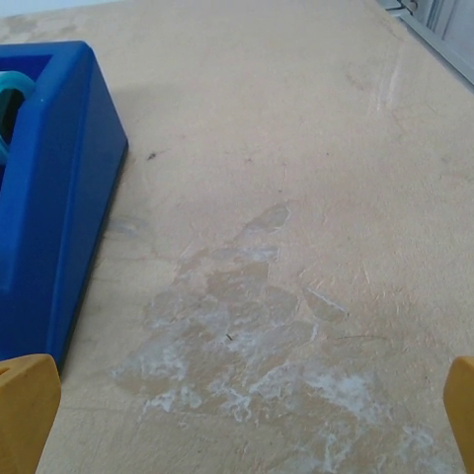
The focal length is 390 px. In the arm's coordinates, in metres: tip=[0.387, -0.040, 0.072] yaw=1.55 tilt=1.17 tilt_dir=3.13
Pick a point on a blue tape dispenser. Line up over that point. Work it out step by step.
Blue tape dispenser: at (24, 206)
Going straight down, the gripper lands at: (257, 435)
Gap right in the image ~ -0.082 m
Gap up in the image ~ 0.063 m
Image right, in the arm's axes = (cos(yaw), sin(yaw)) = (cos(1.55), sin(1.55)) = (0.021, 1.000)
Image up, in the arm's axes = (-sin(yaw), cos(yaw)) = (-1.000, 0.021)
Move = gap right * image right + gap up * image up = -0.082 * (0.021, 1.000) + 0.063 * (-1.000, 0.021) = (-0.065, -0.081) m
Target = tip + move = (0.387, -0.040) + (-0.065, -0.081) = (0.322, -0.121) m
Length of the move = sqrt((-0.065)**2 + (-0.081)**2) = 0.104 m
Lined up to begin with (within 0.02 m)? 0.104 >= 0.02, so no
